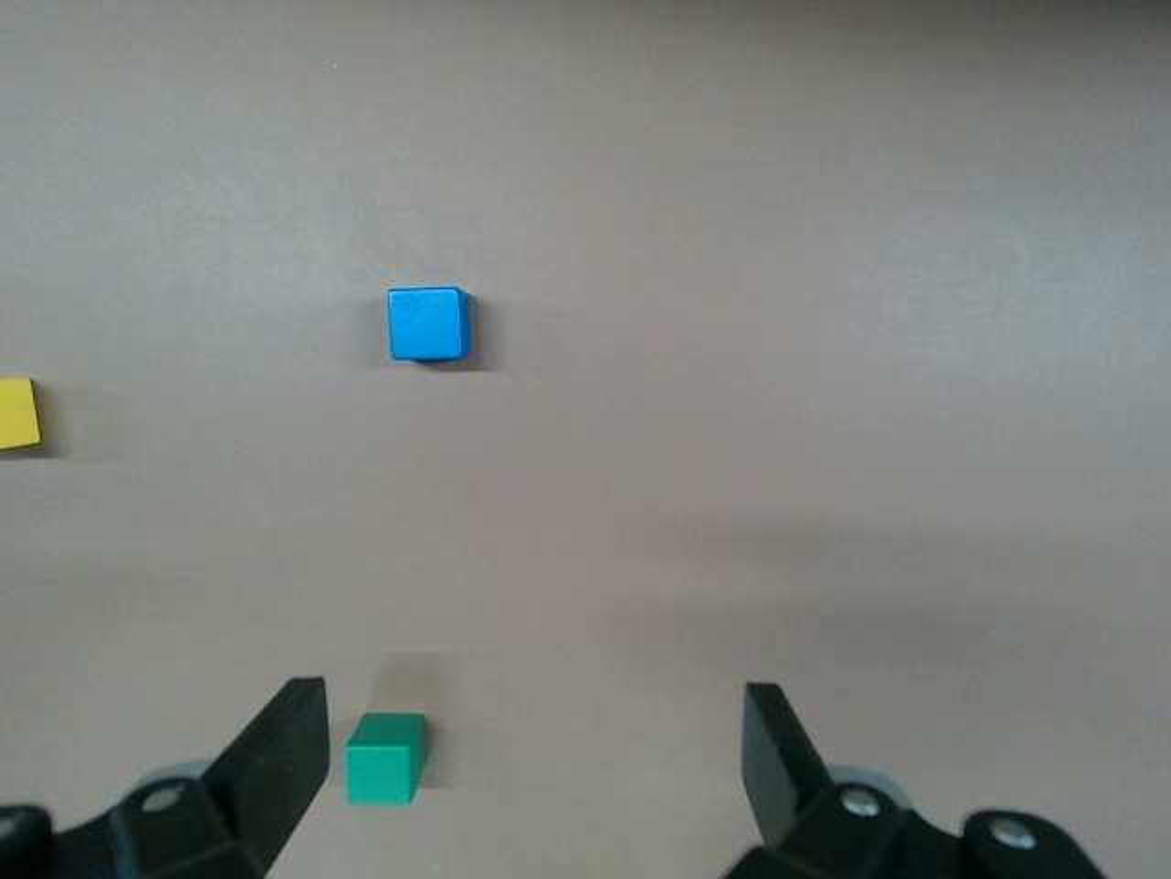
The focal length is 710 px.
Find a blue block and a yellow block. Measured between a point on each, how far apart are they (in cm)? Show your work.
Blue block: at (430, 323), depth ≈ 49.0 cm
Yellow block: at (17, 412), depth ≈ 52.0 cm
Difference in the image plane ≈ 32.0 cm
Depth difference = 52.0 - 49.0 = 3.0 cm
Straight-line distance = sqrt(difference in the image plane^2 + depth difference^2) = sqrt(32.0^2 + 3.0^2) = 32.1 cm
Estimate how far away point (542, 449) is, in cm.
55.5
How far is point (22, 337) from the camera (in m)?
0.532
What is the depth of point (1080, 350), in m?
0.555
